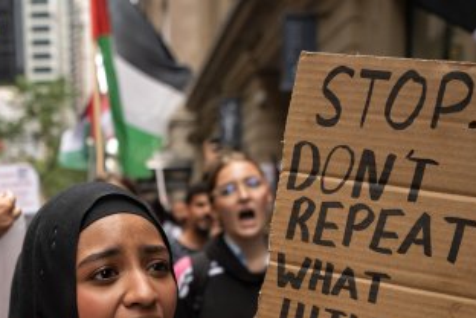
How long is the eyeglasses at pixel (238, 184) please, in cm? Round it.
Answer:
I'd put the eyeglasses at pixel (238, 184) at 15 cm.
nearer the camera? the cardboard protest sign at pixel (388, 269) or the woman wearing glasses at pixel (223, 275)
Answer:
The cardboard protest sign is closest.
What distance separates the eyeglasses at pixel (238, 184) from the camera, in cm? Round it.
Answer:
That's 321 cm.
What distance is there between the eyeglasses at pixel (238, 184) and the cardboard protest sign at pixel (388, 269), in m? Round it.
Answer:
Best guess: 1.83 m.
